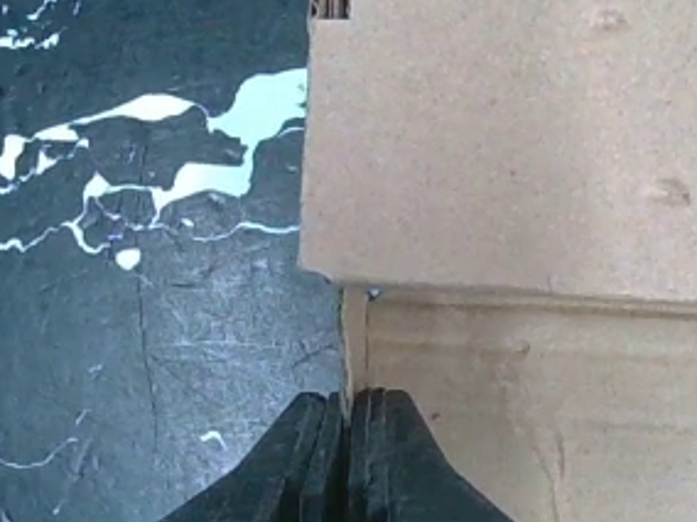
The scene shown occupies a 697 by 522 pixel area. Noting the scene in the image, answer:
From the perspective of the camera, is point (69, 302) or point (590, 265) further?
point (69, 302)

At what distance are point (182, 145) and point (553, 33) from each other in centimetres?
8.1

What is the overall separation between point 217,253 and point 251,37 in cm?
3.8

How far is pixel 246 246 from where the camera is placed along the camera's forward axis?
171mm

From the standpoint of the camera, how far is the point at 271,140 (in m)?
0.170

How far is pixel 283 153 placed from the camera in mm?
170

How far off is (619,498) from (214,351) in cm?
7.3

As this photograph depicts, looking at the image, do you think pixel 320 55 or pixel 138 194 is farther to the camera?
pixel 138 194

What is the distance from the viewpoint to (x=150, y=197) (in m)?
0.173

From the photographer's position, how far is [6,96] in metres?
0.177

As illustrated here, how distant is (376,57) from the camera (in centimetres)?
11.4

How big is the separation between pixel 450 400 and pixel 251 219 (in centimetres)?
4.9

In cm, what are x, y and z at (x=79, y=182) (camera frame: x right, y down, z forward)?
(-4.8, -1.4, 17.5)

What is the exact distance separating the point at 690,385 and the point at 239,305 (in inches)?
3.03

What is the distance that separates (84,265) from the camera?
17.5 centimetres

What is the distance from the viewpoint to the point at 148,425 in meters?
0.173

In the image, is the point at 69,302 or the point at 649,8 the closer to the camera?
the point at 649,8

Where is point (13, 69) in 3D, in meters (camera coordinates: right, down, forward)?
(-0.060, -0.034, 0.177)

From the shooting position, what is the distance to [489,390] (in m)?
0.149

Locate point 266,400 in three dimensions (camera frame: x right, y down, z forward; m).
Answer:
(-0.014, 0.025, 0.170)

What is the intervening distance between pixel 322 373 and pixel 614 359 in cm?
5.1
